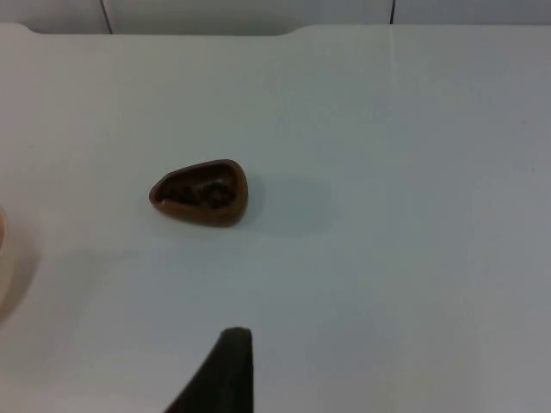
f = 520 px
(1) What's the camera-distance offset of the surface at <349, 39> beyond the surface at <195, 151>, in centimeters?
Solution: approx. 13.1 cm
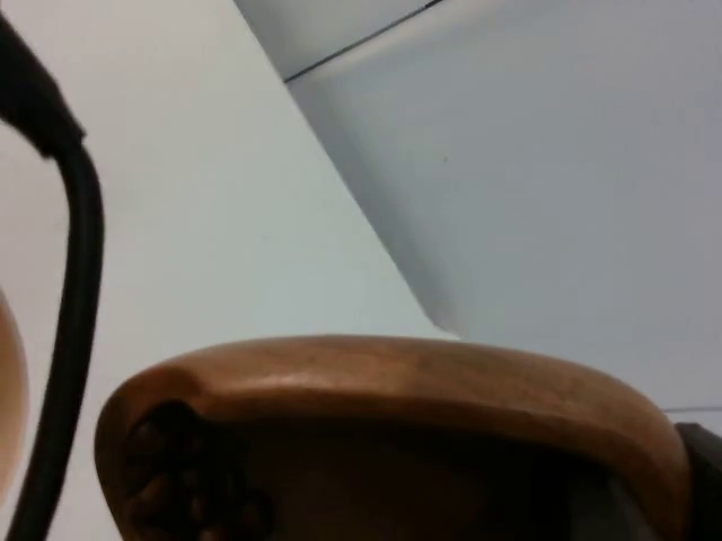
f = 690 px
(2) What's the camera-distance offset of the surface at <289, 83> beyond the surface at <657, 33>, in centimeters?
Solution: approx. 14.4 cm
